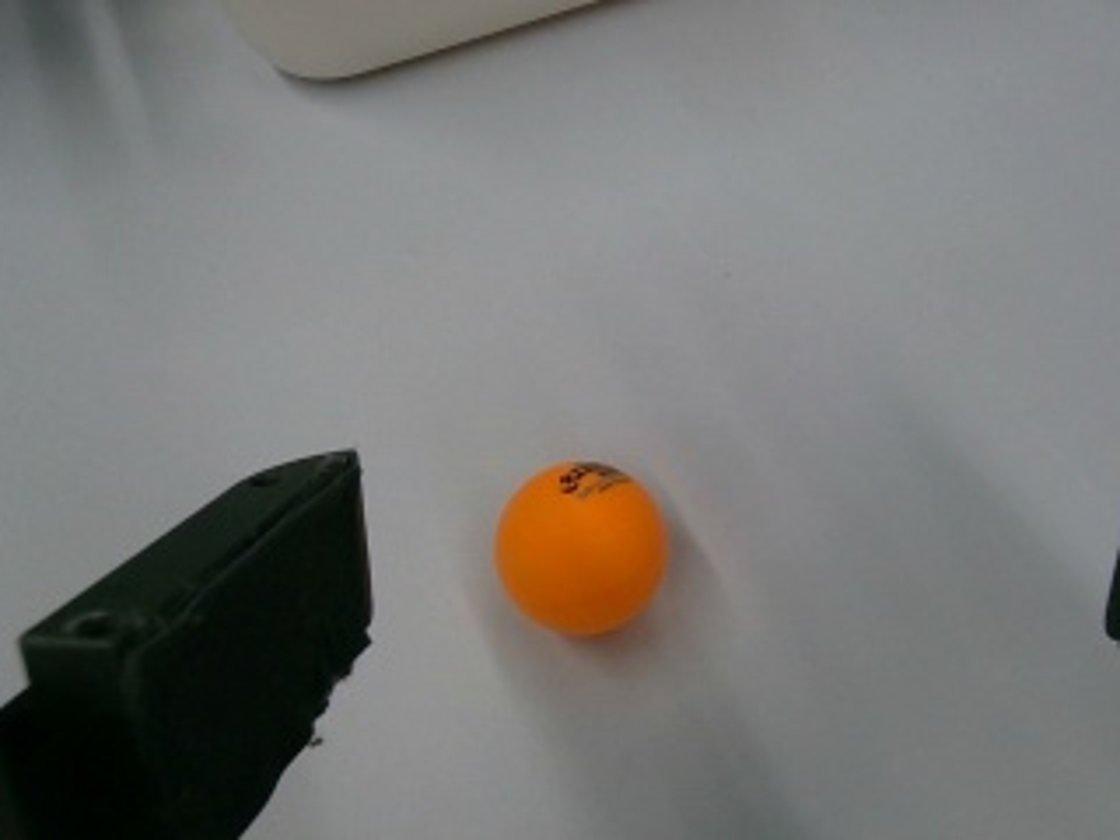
Looking at the orange ball seen at (582, 530), how wide is it? I need it in cm.
around 3.8 cm
